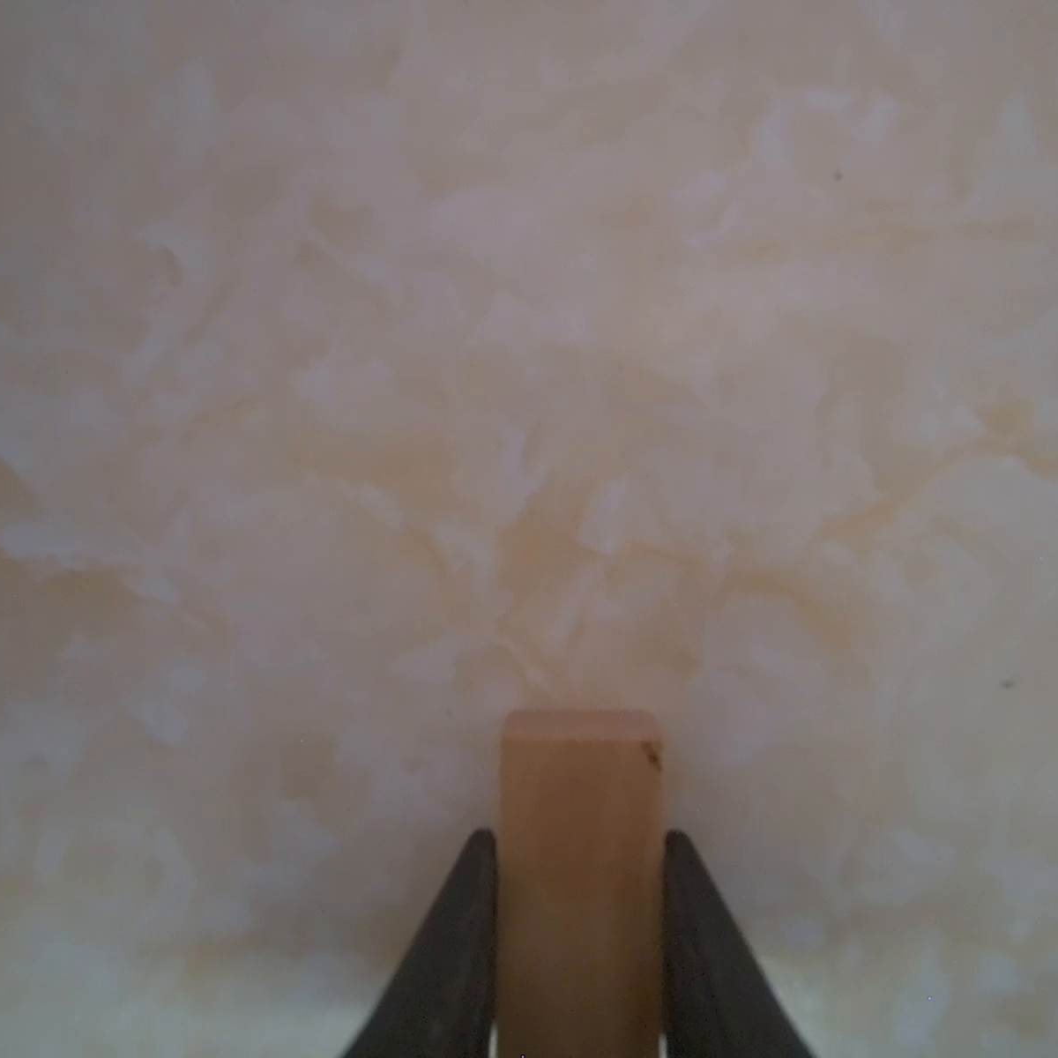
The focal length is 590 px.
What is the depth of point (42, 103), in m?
0.098
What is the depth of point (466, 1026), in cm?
6.9
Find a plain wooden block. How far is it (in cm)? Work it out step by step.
Position in the image: (582, 835)
Edge pixels: (499, 883), (662, 885)
Apparent span = √((662 − 499)² + (885 − 883)²) = 163 px
True span ≈ 2.2 cm
Distance from the camera = focal length × true span / apparent span = 590 × 2.2 / 163 = 8.0 cm
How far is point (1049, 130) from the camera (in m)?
0.100
